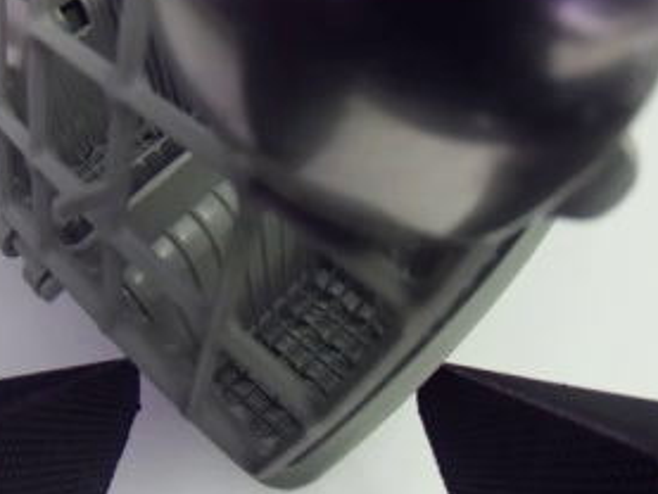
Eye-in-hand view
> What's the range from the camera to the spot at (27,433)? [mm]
60 mm
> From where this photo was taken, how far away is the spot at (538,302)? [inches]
8 in
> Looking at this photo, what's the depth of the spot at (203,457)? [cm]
18 cm
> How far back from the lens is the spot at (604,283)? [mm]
221 mm
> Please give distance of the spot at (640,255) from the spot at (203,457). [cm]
21 cm
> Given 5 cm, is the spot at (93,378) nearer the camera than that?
No
